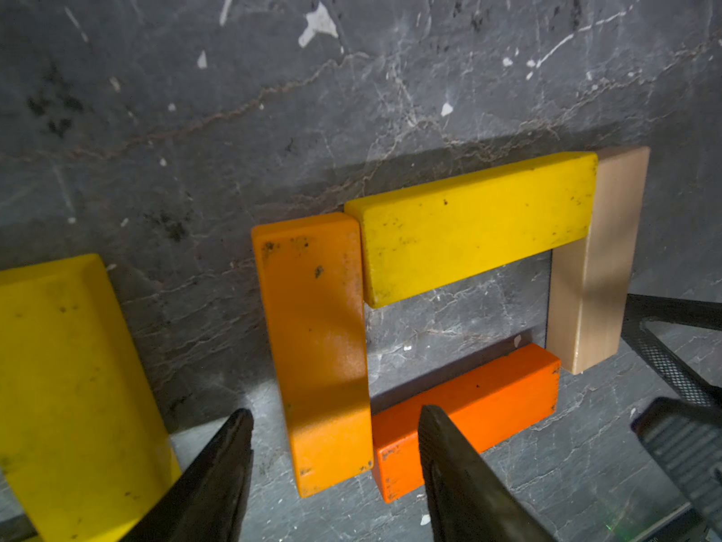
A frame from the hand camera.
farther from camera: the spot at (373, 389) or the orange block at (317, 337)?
The spot at (373, 389)

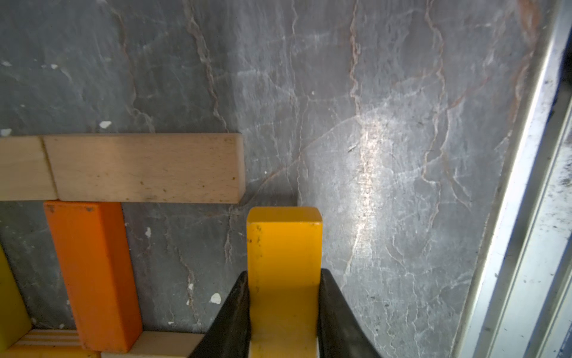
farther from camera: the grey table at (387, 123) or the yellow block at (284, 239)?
The grey table

